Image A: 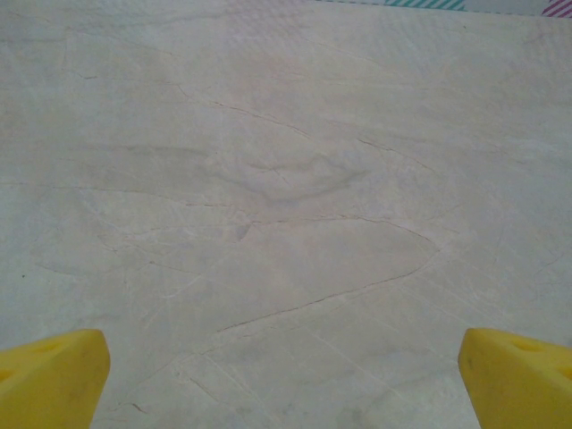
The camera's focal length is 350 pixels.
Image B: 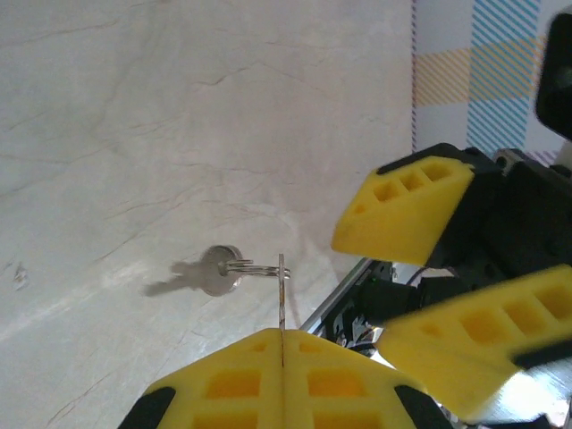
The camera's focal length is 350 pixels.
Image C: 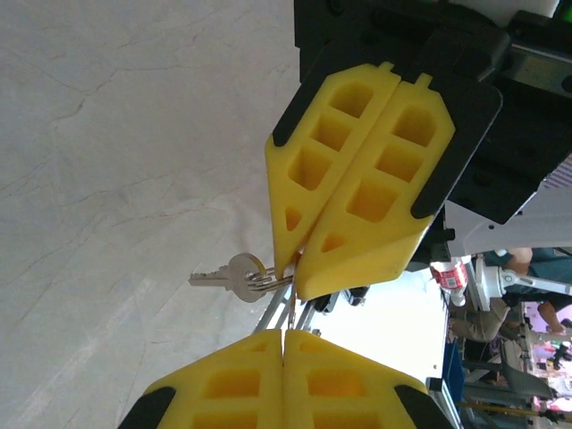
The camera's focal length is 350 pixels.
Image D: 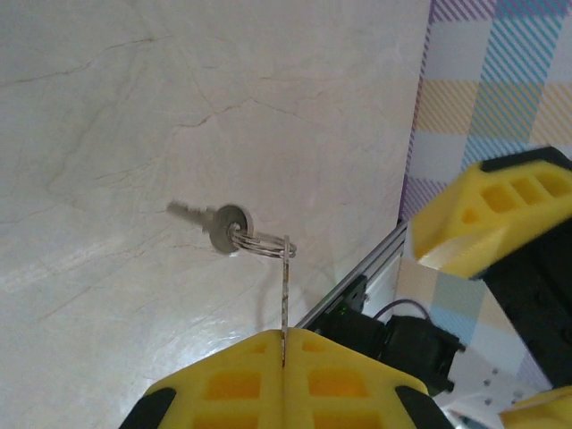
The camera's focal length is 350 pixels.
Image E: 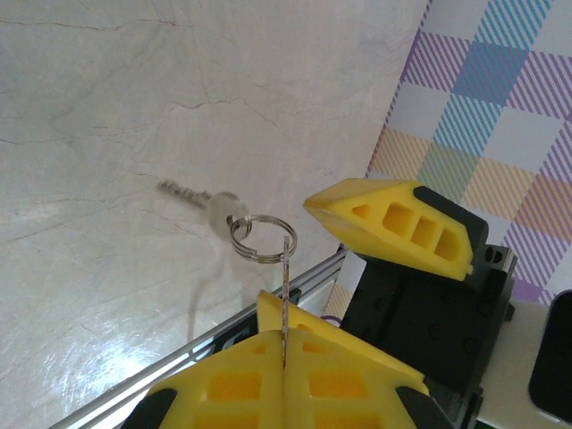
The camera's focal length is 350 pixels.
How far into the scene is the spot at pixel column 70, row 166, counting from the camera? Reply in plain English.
The distance from the camera to the spot at pixel column 70, row 166 is 18.4 cm.
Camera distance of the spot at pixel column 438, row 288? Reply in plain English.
The depth of the spot at pixel column 438, row 288 is 15.8 cm.
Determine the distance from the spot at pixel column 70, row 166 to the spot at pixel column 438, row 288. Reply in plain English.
The spot at pixel column 70, row 166 and the spot at pixel column 438, row 288 are 19.4 cm apart.
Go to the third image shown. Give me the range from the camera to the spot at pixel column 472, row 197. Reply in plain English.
Looking through the camera, the spot at pixel column 472, row 197 is about 13.6 cm away.
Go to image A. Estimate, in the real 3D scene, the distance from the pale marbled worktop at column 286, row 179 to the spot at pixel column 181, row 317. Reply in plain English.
The real-world distance between the pale marbled worktop at column 286, row 179 and the spot at pixel column 181, row 317 is approximately 9.6 cm.
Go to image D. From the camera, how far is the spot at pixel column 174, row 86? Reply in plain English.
The spot at pixel column 174, row 86 has a depth from the camera of 19.3 cm.
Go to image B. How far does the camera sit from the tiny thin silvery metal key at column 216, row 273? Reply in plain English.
The tiny thin silvery metal key at column 216, row 273 is at a depth of 24.7 cm.
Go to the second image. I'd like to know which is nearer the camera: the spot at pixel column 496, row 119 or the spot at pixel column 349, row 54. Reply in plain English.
Of the spot at pixel column 496, row 119 and the spot at pixel column 349, row 54, nearest the camera position is the spot at pixel column 349, row 54.
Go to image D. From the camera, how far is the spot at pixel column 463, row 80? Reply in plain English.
From the lens, the spot at pixel column 463, row 80 is about 57.5 cm away.
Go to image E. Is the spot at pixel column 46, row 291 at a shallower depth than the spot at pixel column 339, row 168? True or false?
true
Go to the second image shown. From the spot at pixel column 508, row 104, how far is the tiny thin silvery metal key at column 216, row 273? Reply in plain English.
The tiny thin silvery metal key at column 216, row 273 lies at a distance from the spot at pixel column 508, row 104 of about 57.9 cm.
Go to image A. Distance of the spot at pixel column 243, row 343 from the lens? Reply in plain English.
Along the camera's viewing axis, the spot at pixel column 243, row 343 is 14.8 cm out.
